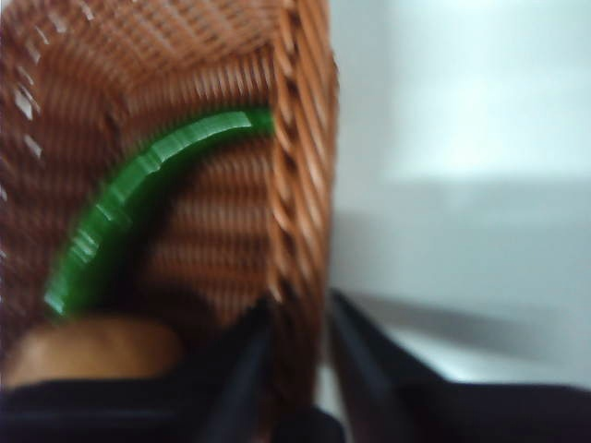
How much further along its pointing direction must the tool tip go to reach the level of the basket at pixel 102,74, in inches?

Roughly 4.6 in

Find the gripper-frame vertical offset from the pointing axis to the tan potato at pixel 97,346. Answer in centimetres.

Down 2.3 cm

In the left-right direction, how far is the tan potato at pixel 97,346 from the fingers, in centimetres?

Left 7.4 cm

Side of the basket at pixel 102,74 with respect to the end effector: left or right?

Left

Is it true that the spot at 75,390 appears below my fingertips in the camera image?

Yes

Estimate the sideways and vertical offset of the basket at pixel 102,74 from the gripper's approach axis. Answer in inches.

Left 4.0 in and up 2.5 in

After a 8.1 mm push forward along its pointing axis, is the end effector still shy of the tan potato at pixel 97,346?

Yes

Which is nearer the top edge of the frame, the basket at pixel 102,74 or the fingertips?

The basket at pixel 102,74

